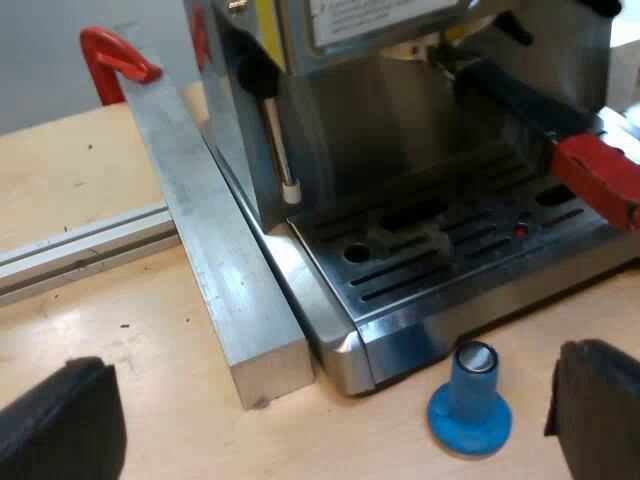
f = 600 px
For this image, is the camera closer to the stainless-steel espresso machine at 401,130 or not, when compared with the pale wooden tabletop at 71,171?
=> yes
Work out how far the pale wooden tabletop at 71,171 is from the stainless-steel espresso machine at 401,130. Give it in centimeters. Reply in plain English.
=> Measured in 3D, the distance from the pale wooden tabletop at 71,171 to the stainless-steel espresso machine at 401,130 is 35.9 cm.
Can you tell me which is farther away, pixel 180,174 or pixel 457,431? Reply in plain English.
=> Between pixel 180,174 and pixel 457,431, the object deeper in the scene is pixel 180,174.
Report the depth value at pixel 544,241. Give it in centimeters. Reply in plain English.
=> Relative to the camera, pixel 544,241 sits at a depth of 41.2 cm.
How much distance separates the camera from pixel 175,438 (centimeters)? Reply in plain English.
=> The camera sees pixel 175,438 at a depth of 39.3 cm.
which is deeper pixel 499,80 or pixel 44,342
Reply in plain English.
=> Between pixel 499,80 and pixel 44,342, the object deeper in the scene is pixel 44,342.
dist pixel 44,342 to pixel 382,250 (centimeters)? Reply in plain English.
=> The vector from pixel 44,342 to pixel 382,250 has a length of 26.4 cm.
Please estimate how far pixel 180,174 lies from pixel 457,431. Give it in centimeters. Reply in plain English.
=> The estimated distance from pixel 457,431 to pixel 180,174 is 30.4 cm.
